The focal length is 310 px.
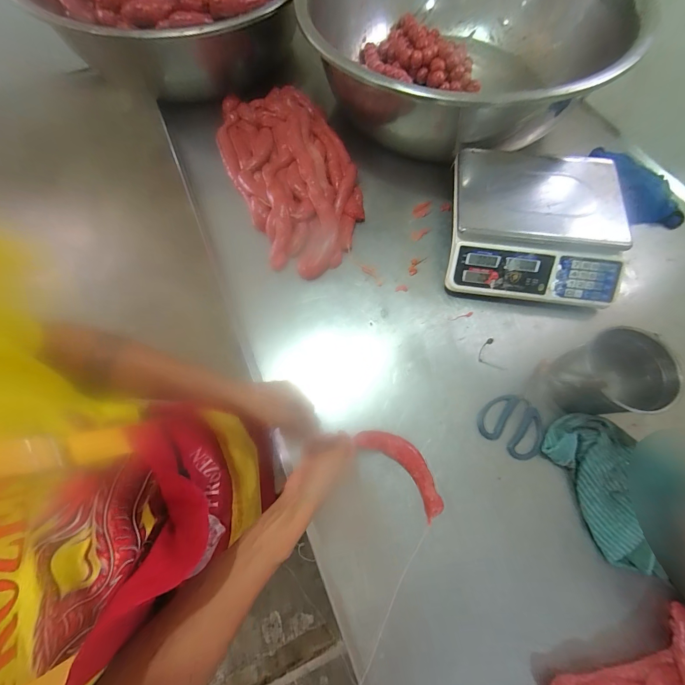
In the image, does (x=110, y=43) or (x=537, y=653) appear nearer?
(x=537, y=653)

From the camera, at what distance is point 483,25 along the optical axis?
944 mm

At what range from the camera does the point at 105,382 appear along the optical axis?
38.4 cm

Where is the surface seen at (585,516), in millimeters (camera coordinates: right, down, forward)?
(395, 280, 507)

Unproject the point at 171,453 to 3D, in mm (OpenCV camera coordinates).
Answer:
(-212, 138, 390)

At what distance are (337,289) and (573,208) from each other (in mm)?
485

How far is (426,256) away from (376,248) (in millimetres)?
113

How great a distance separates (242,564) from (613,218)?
82.3 centimetres

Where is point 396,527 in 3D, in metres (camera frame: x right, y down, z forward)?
(0.090, 0.306, 0.519)

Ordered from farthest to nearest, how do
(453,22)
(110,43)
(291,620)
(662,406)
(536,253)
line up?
(291,620), (453,22), (110,43), (536,253), (662,406)

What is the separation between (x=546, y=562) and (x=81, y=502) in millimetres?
599

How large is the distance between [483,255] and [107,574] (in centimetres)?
69.1

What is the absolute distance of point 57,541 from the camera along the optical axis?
0.761 feet

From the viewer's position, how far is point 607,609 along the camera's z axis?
18.24 inches

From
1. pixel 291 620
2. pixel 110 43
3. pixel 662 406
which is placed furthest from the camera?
pixel 291 620

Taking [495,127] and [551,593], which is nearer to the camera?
[551,593]

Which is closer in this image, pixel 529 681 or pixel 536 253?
pixel 529 681

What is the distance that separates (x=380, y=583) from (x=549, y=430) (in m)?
0.385

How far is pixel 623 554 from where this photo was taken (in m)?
0.474

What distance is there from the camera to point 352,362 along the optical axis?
646 mm

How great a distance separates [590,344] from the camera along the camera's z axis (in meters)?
0.509

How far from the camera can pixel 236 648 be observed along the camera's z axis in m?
1.086

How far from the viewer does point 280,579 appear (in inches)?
45.49
